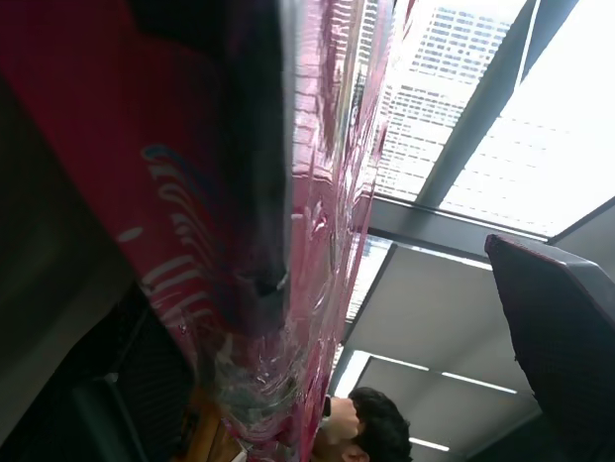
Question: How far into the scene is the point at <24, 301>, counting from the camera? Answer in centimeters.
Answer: 7.1 cm

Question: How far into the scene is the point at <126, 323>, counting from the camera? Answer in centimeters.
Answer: 6.3 cm

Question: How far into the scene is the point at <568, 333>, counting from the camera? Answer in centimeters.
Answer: 6.8 cm

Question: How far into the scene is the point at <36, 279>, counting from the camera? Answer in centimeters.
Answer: 7.2 cm

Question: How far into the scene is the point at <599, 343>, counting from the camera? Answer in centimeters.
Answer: 6.1 cm

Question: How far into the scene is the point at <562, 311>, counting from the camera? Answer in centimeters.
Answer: 6.9 cm

